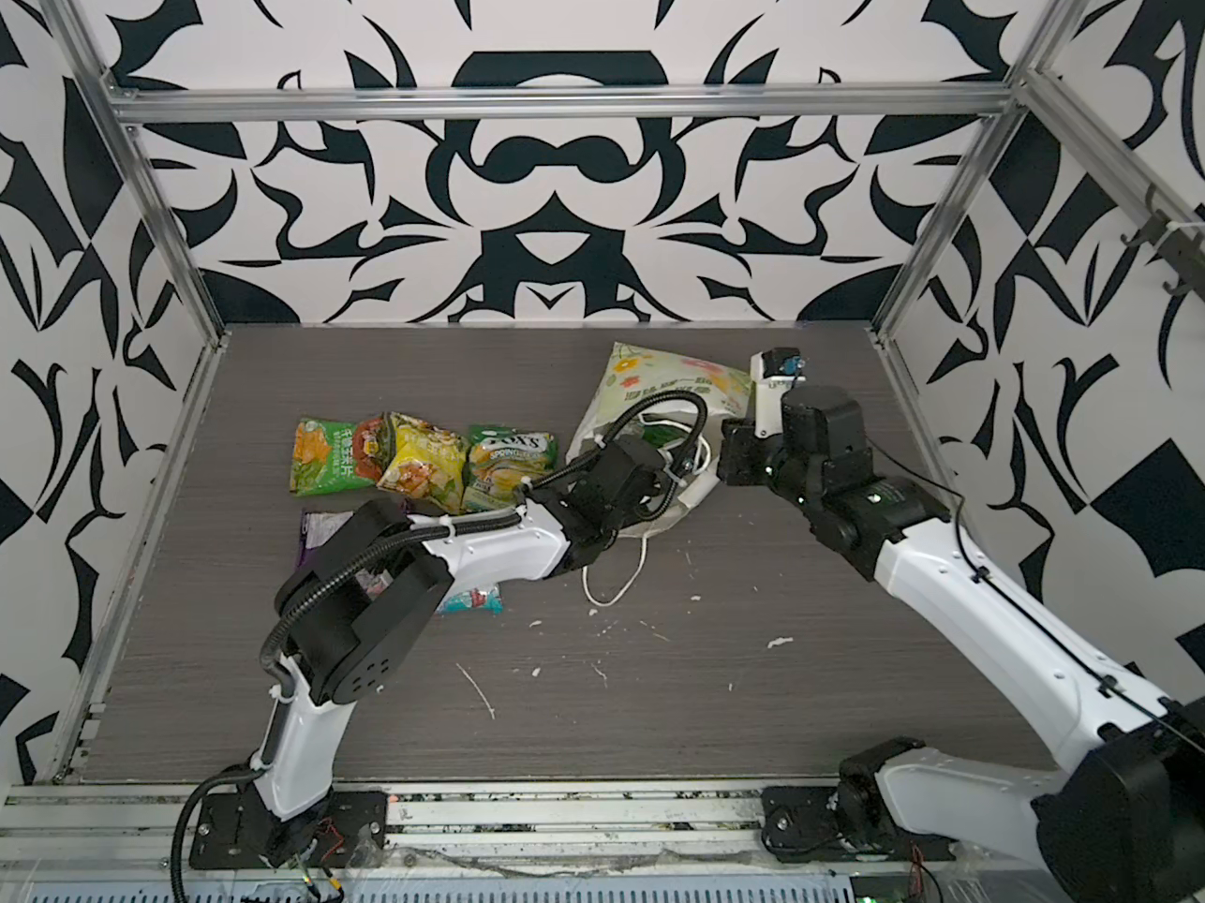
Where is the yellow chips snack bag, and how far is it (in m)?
(426, 462), 0.978 m
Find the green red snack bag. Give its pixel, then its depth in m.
(331, 456), 1.024 m
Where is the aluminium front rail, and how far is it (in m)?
(984, 831), 0.536 m
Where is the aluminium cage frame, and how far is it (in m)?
(1118, 174), 0.766 m
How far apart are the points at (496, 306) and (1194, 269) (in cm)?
90.2
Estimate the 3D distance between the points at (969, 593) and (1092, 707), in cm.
9.4
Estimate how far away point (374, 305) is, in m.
1.242
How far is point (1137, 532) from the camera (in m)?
0.792
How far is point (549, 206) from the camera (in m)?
1.103
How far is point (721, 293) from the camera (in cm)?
123.0
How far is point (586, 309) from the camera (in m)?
1.259
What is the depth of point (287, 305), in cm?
125.0
